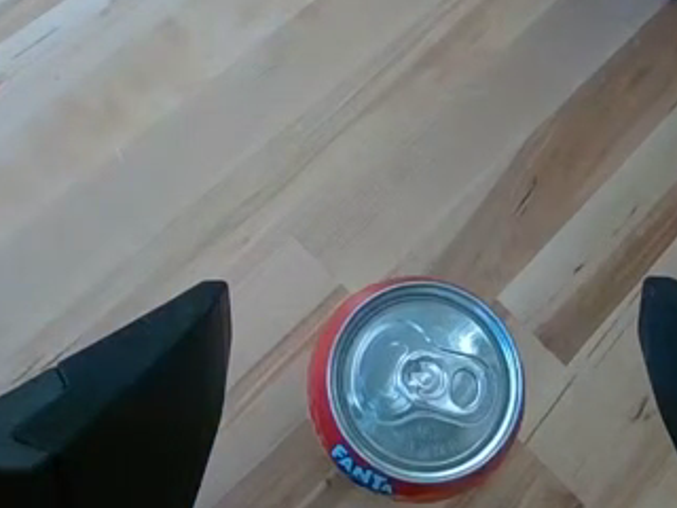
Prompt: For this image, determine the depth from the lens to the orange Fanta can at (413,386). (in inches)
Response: 7.4 inches

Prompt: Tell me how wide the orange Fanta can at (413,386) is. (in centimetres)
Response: 6.0 centimetres

